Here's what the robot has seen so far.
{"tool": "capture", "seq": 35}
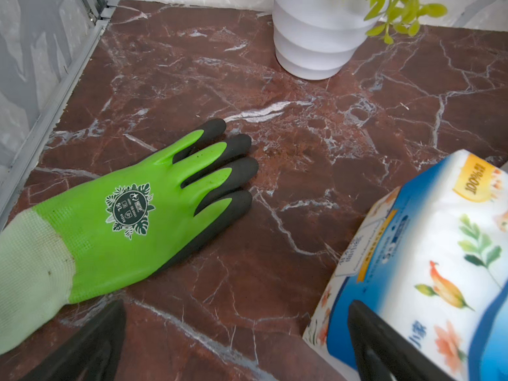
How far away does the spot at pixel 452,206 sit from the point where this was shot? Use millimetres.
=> Around 121 mm.
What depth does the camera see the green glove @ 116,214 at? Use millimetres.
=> Around 174 mm.
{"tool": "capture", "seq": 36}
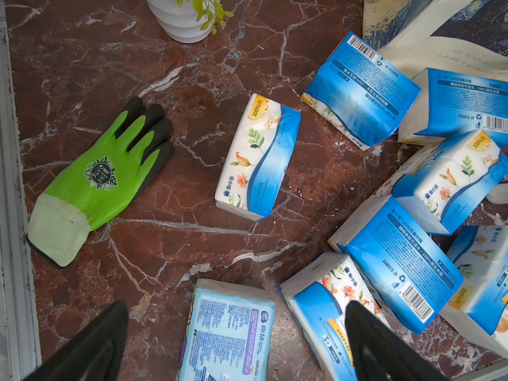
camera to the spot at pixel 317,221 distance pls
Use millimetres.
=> Around 351 mm.
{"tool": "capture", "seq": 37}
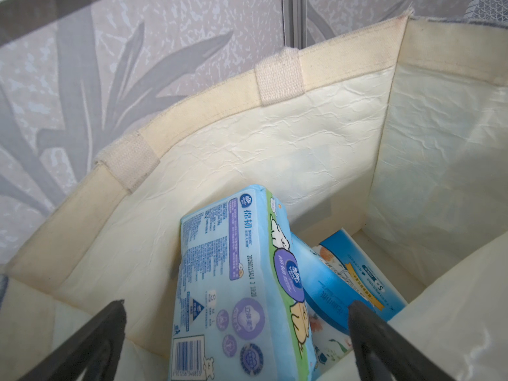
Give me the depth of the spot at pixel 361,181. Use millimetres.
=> Around 289 mm.
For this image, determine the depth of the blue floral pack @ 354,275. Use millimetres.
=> Around 272 mm.
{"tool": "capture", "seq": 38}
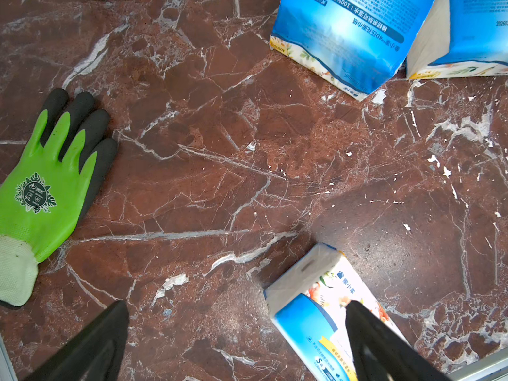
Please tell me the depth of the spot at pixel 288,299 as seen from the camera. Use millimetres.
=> Around 219 mm.
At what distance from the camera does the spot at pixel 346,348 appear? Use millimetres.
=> Around 209 mm.
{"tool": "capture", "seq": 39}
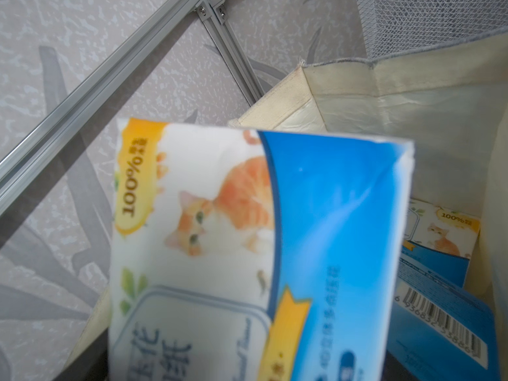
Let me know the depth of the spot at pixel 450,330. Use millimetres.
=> Around 144 mm.
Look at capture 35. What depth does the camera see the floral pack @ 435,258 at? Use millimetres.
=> Around 110 mm.
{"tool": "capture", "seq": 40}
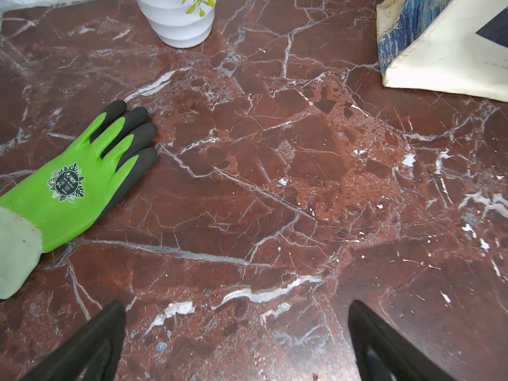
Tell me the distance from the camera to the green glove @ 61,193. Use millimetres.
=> Around 239 mm.
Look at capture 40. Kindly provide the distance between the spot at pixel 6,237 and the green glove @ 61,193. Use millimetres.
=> Around 66 mm.
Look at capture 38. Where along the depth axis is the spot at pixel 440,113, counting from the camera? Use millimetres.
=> Around 298 mm.
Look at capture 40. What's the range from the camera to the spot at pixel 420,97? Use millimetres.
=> Around 340 mm.
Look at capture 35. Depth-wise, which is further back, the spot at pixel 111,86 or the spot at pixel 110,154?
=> The spot at pixel 111,86.
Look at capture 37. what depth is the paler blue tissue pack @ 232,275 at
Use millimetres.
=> Around 162 mm.
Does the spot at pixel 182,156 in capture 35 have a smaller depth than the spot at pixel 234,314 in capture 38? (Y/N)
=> Y.
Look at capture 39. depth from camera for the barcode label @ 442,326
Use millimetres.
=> Around 146 mm.
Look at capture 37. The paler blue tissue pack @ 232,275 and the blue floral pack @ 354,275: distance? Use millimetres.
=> Around 178 mm.
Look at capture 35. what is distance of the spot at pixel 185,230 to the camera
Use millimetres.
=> Around 175 mm.
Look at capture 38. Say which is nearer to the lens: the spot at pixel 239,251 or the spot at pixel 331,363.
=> The spot at pixel 331,363.
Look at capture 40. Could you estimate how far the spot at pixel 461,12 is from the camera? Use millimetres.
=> Around 254 mm.
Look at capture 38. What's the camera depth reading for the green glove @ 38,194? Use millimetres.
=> Around 236 mm.
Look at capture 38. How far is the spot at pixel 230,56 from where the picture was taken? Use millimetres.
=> Around 275 mm.
